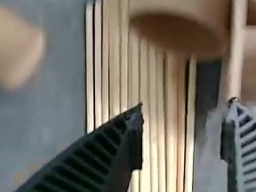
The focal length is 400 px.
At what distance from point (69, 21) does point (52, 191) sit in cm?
26.0

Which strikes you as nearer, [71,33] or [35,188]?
[35,188]

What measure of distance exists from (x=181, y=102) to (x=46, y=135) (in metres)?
0.111

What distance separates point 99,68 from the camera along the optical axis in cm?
33.1

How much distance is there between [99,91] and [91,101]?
0.011 metres

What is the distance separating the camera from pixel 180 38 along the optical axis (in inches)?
12.34

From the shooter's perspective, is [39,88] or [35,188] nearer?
[35,188]

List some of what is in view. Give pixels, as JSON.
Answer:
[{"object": "wooden chopsticks", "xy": [145, 100]}]

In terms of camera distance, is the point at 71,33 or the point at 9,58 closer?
the point at 9,58

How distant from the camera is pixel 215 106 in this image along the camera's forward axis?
0.312 meters

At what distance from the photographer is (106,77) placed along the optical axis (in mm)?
329

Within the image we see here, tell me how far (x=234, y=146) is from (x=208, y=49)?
0.194 metres

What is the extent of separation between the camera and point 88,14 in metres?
0.338

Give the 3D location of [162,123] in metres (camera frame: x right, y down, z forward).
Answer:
(0.028, 0.021, 0.316)

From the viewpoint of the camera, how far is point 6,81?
0.305m

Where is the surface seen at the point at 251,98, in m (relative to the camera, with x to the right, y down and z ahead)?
(0.094, 0.002, 0.302)

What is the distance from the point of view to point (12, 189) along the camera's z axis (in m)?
0.331

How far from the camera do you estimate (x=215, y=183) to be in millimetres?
306
